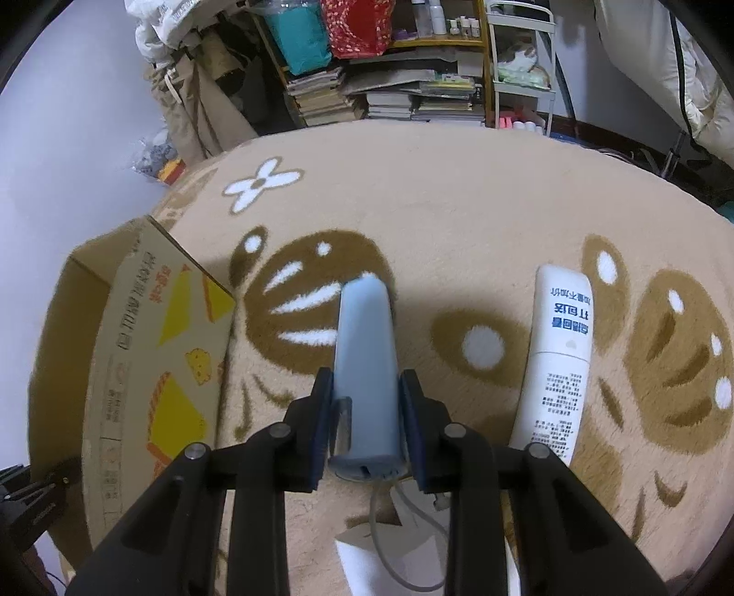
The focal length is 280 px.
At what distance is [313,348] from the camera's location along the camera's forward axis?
0.18 metres

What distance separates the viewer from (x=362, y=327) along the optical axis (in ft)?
0.44

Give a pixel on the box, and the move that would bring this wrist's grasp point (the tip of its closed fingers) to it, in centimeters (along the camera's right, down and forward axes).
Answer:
(151, 349), offset (-12.0, -1.2, -0.6)

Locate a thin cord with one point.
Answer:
[375, 539]

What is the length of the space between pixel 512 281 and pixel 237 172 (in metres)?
0.36

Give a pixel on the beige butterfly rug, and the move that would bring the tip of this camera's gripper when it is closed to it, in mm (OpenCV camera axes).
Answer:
(458, 206), offset (75, -117, 82)

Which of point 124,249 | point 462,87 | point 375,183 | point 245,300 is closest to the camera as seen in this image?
point 124,249

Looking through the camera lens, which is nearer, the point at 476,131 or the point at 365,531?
the point at 365,531

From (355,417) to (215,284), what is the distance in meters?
0.15

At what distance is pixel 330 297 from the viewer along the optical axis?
0.643ft

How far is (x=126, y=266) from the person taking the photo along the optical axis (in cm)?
10.7

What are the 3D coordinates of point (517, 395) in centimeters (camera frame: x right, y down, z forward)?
(8.9, 5.3, 14.3)

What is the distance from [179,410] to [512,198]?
29.3cm

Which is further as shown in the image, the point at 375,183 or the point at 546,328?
the point at 375,183

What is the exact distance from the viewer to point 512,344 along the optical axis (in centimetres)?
15.6

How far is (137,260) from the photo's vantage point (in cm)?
11.5

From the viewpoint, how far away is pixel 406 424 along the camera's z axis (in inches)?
3.62

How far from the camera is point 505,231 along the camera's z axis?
0.19m

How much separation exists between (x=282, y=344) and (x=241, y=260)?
0.311 feet

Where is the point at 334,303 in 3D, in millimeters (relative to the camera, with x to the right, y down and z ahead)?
(-21, -1, 193)

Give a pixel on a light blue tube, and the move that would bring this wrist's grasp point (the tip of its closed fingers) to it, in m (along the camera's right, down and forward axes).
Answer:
(364, 349), offset (-0.001, -0.017, -0.006)
